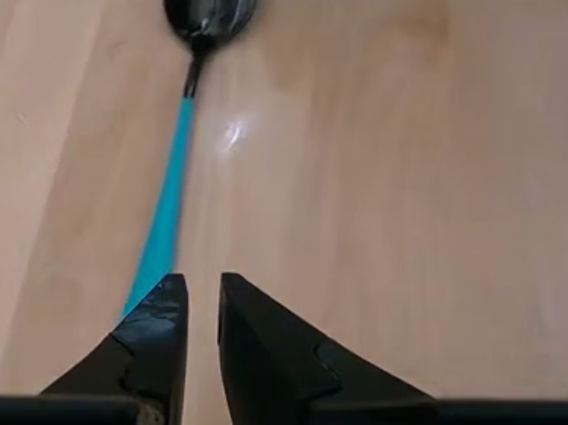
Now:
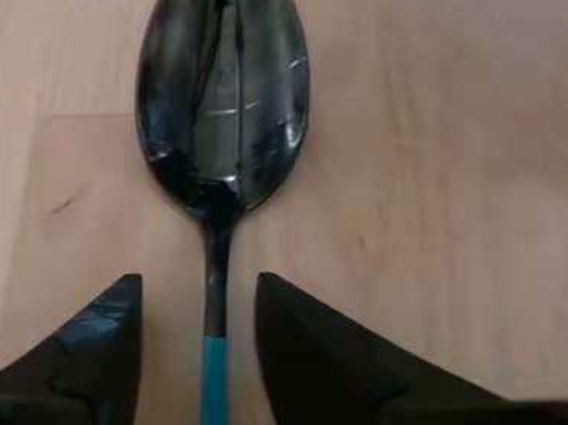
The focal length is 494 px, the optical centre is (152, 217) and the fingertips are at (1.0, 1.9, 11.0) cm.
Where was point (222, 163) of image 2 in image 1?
[203, 8]
